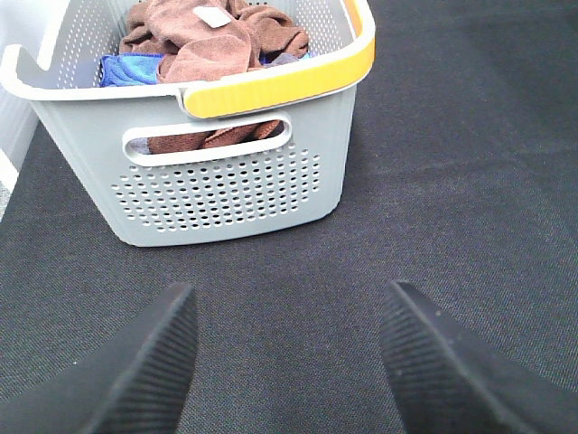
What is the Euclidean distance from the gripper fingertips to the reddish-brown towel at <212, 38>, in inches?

About 16.3 in.

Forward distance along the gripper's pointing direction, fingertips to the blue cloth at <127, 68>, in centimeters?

Around 40.8 cm forward.

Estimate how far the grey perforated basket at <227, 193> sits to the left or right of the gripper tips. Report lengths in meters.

Maybe 0.047 m left.

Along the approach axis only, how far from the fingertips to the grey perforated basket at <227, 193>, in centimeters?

25.0 cm in the pointing direction.

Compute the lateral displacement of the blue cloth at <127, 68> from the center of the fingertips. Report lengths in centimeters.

Should be 16.8 cm left.

